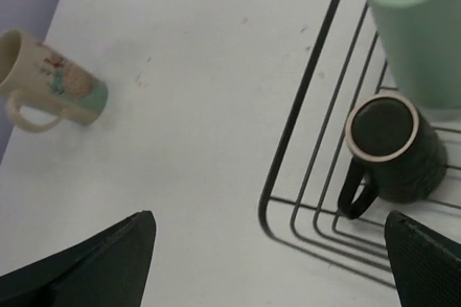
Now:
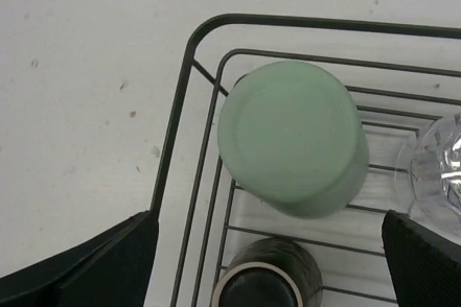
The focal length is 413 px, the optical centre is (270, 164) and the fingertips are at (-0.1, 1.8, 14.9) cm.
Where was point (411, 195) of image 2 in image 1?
out of view
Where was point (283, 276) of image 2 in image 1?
[405, 103]
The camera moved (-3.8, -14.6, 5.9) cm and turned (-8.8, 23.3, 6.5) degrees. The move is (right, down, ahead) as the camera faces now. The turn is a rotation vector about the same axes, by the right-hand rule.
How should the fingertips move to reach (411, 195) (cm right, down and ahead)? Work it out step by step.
Match in image 1: out of view, so can't triangulate
Depth by eye: about 29.4 cm
Right of the camera = (x - centre x) * depth / focal length = (411 - 270) * 29.4 / 413 = 10.0 cm
Down from the camera = (y - centre y) * depth / focal length = (195 - 164) * 29.4 / 413 = 2.2 cm
Offset = (right, down, depth) - fingertips = (10.0, 2.2, 29.4) - (-0.1, 1.8, 14.9) = (10.1, 0.4, 14.5) cm
Between the fingers? no
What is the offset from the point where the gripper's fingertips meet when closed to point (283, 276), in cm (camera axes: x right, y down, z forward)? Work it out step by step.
Match in image 1: (405, 103)
Lens distortion: small
With the camera's turn undone = (405, 103) rotated by (8.8, -23.3, -6.5) degrees = (223, 34)
Parallax in y = 34 - 276 = -242 px
Pixels from centre = 34 - 164 = -130 px
Depth = (focal length * move down - pixels from centre * move ahead) / parallax = (413 * (-14.6) - (-130) * 5.9) / (-242) = (-6029.8 - (-767)) / (-242) = -5262.8 / (-242) = 21.7 cm
Right of the camera = (x - centre x) * depth / focal length = (283 - 270) * 21.7 / 413 = 0.7 cm
Down from the camera = (y - centre y) * depth / focal length = (276 - 164) * 21.7 / 413 = 5.9 cm
Offset = (right, down, depth) - fingertips = (0.7, 5.9, 21.7) - (-0.1, 1.8, 14.9) = (0.8, 4.1, 6.8) cm
Between the fingers? no
